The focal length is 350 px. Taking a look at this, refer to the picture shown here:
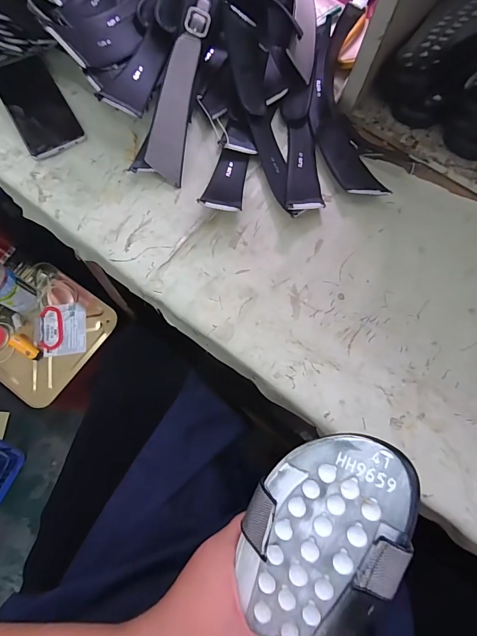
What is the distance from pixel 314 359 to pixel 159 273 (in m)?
0.20

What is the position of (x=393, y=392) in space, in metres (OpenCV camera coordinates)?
(0.161, 0.076, 0.373)

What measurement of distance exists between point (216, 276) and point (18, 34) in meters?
0.42

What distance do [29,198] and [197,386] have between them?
1.079ft

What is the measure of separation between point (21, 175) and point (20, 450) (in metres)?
0.85

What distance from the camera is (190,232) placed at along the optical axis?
412 mm

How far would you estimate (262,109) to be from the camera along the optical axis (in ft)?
1.42

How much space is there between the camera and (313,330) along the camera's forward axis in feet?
1.28

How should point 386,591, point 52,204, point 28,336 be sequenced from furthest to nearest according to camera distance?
point 28,336 > point 52,204 > point 386,591

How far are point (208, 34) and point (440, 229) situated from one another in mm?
374

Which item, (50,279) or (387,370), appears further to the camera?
(50,279)

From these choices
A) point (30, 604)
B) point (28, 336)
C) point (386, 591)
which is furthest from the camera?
point (28, 336)

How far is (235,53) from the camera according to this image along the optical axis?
0.41 metres

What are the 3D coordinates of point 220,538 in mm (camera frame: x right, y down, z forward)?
(-14, 166, 276)

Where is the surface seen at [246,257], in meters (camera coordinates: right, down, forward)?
(0.009, -0.073, 0.410)

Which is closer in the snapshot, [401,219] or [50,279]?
[401,219]

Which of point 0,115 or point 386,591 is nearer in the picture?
point 386,591

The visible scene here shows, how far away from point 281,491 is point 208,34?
49.7cm

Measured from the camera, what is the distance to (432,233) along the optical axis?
43.5cm

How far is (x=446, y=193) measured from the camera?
0.45 m

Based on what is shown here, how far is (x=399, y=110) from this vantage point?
17.71 inches

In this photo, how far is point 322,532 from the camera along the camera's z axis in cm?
24.2

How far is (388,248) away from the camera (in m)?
0.42
